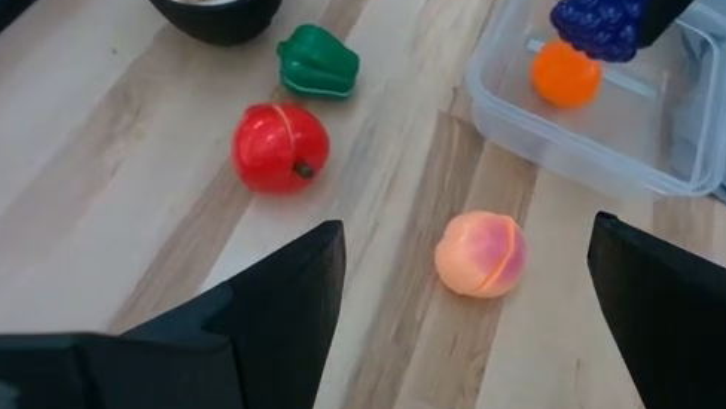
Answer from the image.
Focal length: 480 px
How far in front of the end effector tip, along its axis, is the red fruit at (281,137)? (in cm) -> 17.3
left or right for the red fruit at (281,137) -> left
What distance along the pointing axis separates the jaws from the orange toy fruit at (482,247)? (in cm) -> 14.7
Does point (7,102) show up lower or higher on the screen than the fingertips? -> higher
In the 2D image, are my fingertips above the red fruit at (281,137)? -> no
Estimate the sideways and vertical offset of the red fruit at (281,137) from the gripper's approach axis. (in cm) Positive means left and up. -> (9.2, -3.1)
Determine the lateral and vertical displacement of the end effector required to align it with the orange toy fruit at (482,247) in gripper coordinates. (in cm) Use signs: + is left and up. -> (-2.6, -8.9)
